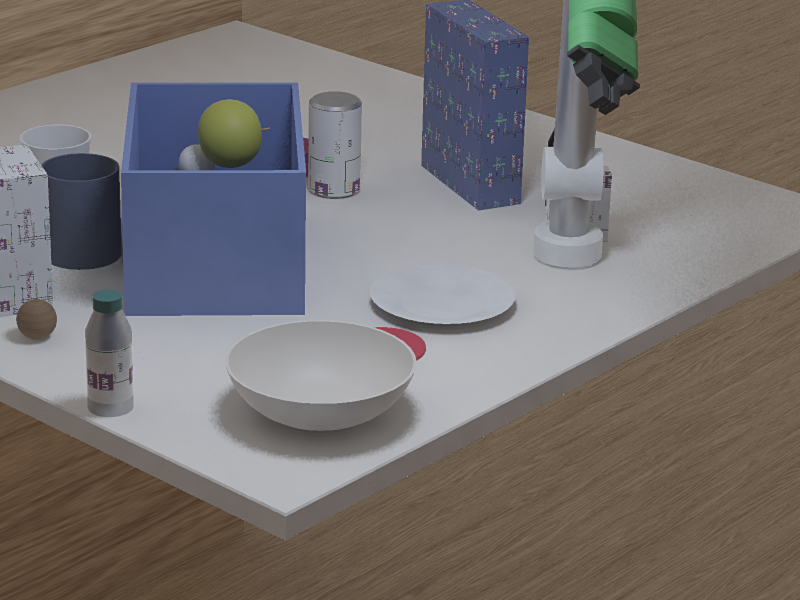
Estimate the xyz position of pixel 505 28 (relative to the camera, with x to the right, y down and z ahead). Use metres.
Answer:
(0.129, -0.333, 2.835)

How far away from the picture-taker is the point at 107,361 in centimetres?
231.9

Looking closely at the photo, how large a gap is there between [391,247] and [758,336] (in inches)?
81.71

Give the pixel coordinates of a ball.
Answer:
[36, 319]

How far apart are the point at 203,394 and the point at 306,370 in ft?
0.365

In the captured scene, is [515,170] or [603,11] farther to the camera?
[515,170]

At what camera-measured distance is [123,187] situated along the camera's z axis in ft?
8.216

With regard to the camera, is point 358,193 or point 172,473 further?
point 358,193

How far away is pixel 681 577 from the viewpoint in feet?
12.567

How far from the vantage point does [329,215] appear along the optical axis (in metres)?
2.850

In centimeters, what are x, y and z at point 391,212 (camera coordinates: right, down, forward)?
(-1.1, -10.8, 286.4)

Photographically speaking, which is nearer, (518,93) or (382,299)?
(382,299)

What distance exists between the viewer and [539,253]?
107.30 inches

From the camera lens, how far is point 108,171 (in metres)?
2.712

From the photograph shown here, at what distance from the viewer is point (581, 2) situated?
2403 mm

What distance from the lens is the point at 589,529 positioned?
13.018ft

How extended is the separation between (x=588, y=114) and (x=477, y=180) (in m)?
0.260

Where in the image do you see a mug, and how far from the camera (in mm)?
(84, 210), 2651 mm

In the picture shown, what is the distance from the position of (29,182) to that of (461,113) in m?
0.613
